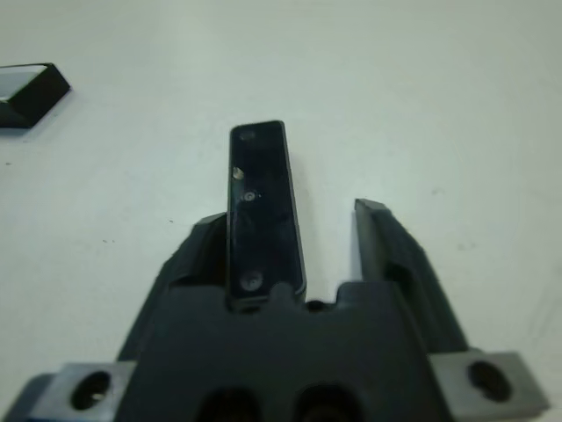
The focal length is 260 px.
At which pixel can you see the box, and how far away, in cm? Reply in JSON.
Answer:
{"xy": [44, 91], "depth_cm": 18.9}

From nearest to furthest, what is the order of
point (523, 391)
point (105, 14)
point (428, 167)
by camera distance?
point (523, 391), point (428, 167), point (105, 14)

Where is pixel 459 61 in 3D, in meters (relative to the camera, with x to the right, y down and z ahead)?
(0.116, -0.111, 0.175)

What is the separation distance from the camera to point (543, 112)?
0.479 feet

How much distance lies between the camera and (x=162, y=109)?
17.9 centimetres

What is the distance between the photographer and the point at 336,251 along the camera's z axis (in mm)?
116

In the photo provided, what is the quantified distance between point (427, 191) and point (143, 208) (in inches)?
5.70

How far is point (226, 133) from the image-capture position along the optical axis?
0.160 m

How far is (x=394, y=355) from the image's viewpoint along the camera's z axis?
1.90 inches

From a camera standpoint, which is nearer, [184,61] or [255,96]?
[255,96]

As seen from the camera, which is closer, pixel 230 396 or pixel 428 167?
pixel 230 396

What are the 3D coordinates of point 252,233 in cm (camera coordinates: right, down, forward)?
(-1.4, 0.3, 9.7)

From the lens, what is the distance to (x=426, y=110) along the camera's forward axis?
6.08 inches

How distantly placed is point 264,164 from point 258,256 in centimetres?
4.2

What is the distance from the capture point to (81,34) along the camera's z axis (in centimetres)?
25.9

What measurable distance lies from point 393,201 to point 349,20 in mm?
182

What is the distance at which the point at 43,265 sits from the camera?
0.128 m
